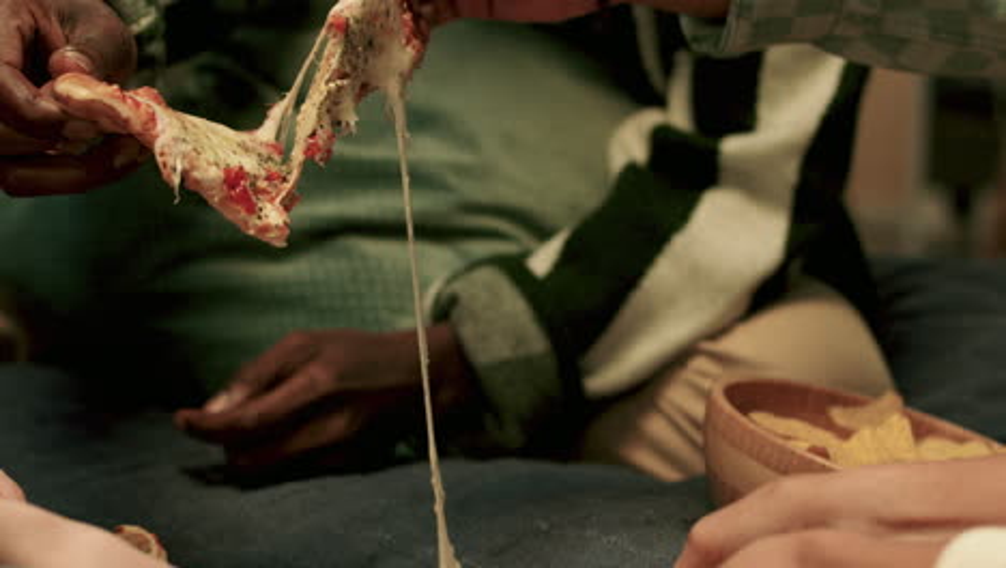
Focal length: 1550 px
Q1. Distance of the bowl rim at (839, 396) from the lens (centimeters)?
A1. 94.7 cm

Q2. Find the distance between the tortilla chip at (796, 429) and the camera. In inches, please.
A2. 34.8 in

